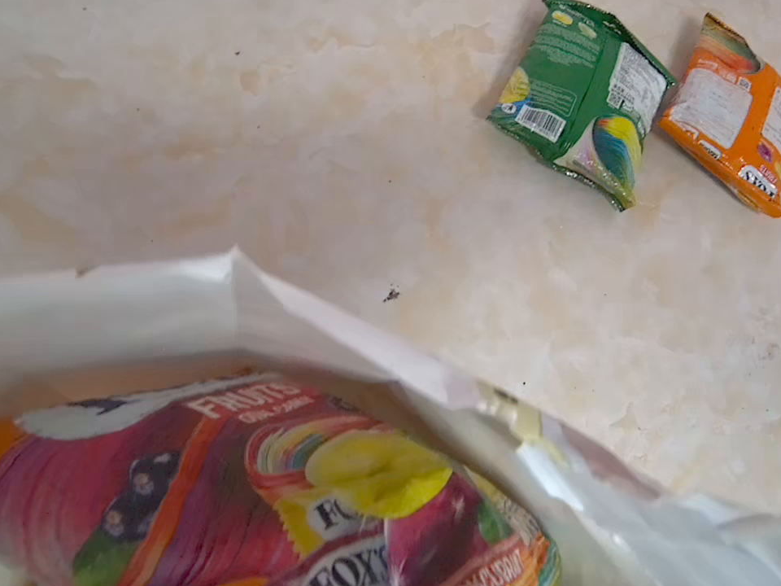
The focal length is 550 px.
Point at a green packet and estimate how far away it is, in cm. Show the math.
Pixel: (580, 98)
Edges: (516, 66), (652, 129)
Size in the image = √((652 − 516)² + (129 − 66)²) = 150 px
Physical size ≈ 12.3 cm
Depth = focal length × physical size ÷ size in the image = 550 × 12.3 ÷ 150 = 45.1 cm
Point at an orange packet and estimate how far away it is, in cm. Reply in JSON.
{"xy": [735, 113], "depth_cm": 48.1}
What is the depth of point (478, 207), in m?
0.424
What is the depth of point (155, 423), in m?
0.126
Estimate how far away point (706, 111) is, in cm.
47.5
